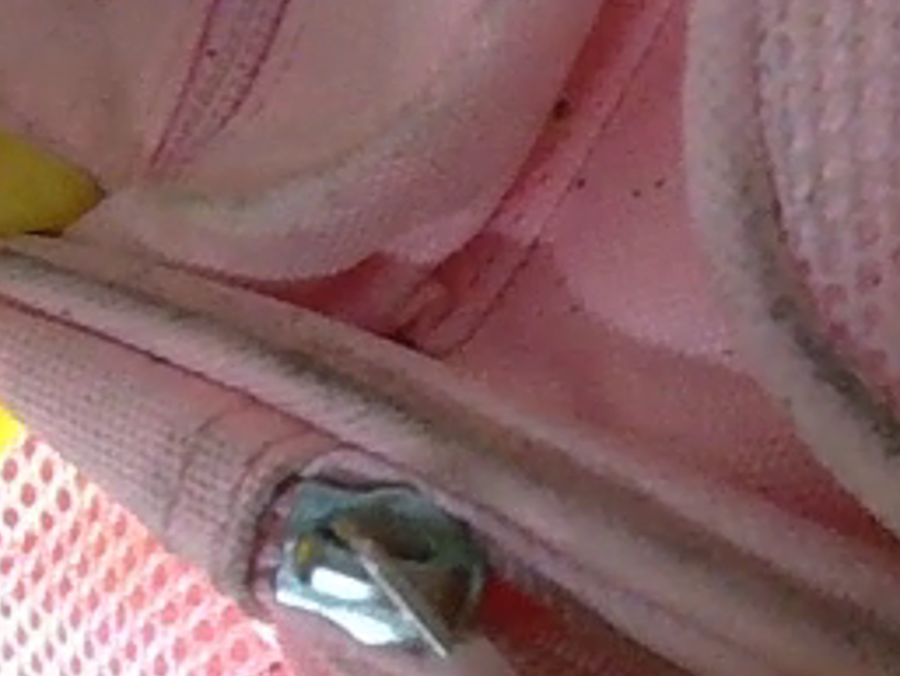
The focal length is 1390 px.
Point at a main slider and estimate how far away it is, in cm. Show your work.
Pixel: (369, 565)
Endpoints: (277, 549), (485, 581)
Span in the image = √((485 − 277)² + (581 − 549)²) = 210 px
True span ≈ 1.4 cm
Depth = focal length × true span ÷ span in the image = 1390 × 1.4 ÷ 210 = 9.3 cm
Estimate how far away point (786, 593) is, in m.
0.087
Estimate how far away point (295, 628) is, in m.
0.094
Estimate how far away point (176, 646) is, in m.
0.127
